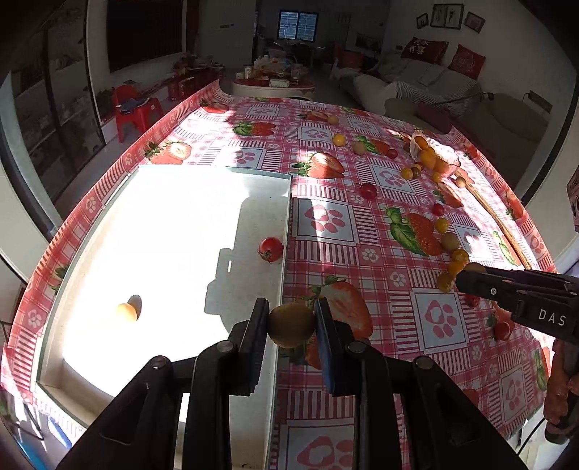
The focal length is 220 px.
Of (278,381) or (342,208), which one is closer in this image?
(278,381)

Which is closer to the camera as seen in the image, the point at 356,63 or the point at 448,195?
the point at 448,195

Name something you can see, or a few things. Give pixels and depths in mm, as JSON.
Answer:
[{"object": "brown-green fruit", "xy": [291, 324], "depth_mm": 107}]

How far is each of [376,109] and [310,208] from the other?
1.742m

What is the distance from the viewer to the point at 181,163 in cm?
30.2

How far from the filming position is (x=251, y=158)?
1.060 feet

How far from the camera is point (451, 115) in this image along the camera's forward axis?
35.90 inches

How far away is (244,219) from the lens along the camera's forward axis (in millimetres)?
236

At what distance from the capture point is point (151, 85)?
1743 mm

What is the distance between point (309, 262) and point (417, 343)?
0.439 feet

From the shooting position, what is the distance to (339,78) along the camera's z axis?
2.601 meters

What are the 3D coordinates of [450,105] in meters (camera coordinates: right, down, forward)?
(1.177, -1.055, 1.089)

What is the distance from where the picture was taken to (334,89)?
2.687 metres

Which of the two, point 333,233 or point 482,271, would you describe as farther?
point 333,233

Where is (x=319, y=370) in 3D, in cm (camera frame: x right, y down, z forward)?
(2.2, 9.6, 15.4)

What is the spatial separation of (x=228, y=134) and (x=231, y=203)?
210mm

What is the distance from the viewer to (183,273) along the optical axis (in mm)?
187

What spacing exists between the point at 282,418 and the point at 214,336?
0.271 ft
